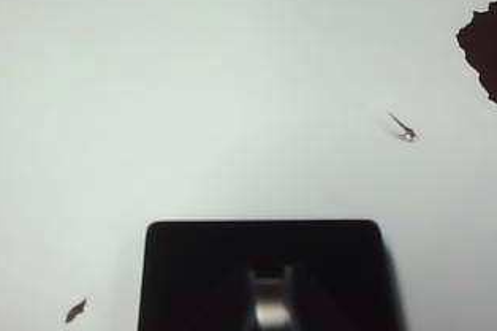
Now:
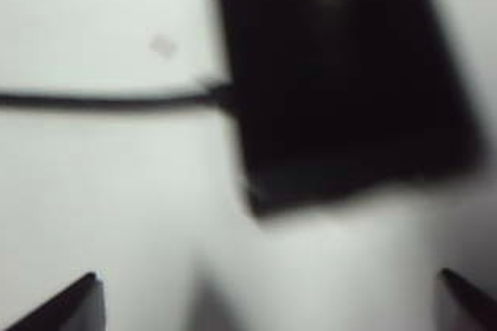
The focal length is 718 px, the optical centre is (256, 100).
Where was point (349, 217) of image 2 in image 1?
out of view
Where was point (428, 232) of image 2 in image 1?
out of view
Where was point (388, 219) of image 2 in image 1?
out of view
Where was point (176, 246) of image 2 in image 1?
out of view
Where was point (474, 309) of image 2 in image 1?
on the gripper
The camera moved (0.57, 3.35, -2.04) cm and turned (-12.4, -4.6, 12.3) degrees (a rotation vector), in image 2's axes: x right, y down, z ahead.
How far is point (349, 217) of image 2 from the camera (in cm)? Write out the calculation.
In image 1: out of view, so can't triangulate
Estimated depth: about 17.1 cm
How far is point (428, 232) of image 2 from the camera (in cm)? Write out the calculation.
In image 1: out of view, so can't triangulate
Estimated depth: about 16.7 cm
